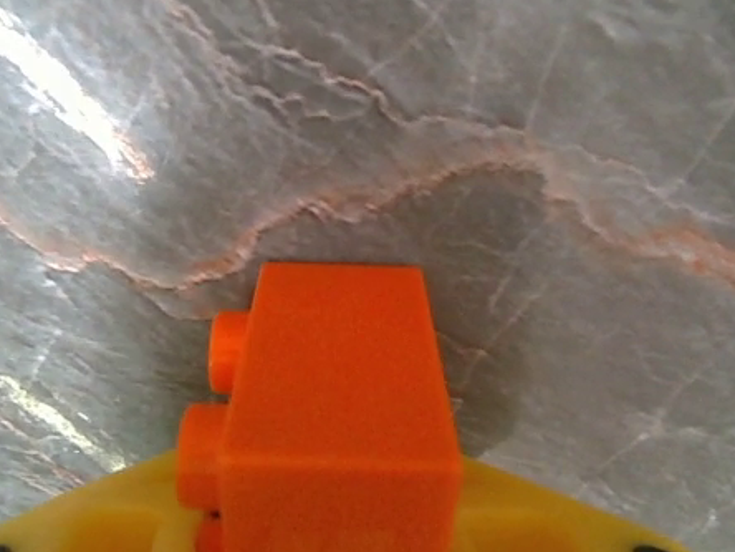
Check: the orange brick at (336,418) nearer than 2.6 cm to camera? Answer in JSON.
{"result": false}
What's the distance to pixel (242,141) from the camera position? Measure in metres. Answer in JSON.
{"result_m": 0.070}
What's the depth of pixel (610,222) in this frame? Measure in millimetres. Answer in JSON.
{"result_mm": 77}
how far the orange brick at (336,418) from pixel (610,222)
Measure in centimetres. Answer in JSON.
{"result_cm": 4.1}
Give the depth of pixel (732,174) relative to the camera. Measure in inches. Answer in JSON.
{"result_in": 2.9}
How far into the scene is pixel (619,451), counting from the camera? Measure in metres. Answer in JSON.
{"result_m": 0.095}
